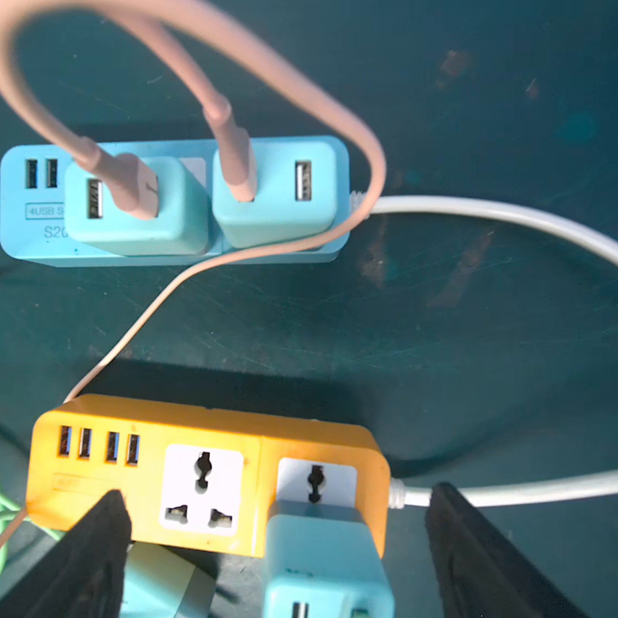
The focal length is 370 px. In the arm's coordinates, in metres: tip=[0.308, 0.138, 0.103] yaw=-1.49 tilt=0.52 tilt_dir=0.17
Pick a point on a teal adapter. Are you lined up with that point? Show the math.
Teal adapter: pixel (329, 606)
Where the gripper would land: (278, 439)
Error right in the picture ≈ 0.018 m
Error up in the picture ≈ -0.037 m
Picture right, in the arm's axes = (cos(yaw), sin(yaw)) = (cos(-1.49), sin(-1.49)) = (0.081, -0.997)
Picture up, in the arm's axes = (-sin(yaw), cos(yaw)) = (0.997, 0.081)
Move = error right × picture right + error up × picture up = 0.018 × (0.081, -0.997) + (-0.037) × (0.997, 0.081) = (-0.035, -0.021) m
Goal = tip + move = (0.308, 0.138) + (-0.035, -0.021) = (0.273, 0.117) m
Distance to move = √((-0.035)² + (-0.021)²) = 0.041 m
Lined up (within 0.02 m)? 0.041 ≥ 0.02, so no
